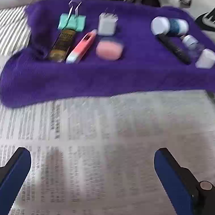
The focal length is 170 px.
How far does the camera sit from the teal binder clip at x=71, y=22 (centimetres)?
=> Approx. 25.6 centimetres.
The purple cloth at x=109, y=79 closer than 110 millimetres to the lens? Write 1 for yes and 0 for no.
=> 0
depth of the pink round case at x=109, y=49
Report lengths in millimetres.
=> Approx. 221 millimetres.
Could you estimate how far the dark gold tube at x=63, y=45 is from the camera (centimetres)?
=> Approx. 22.0 centimetres.
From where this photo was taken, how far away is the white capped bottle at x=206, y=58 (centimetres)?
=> Approx. 25.1 centimetres.
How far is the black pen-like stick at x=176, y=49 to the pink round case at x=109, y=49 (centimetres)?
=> Approx. 12.9 centimetres.
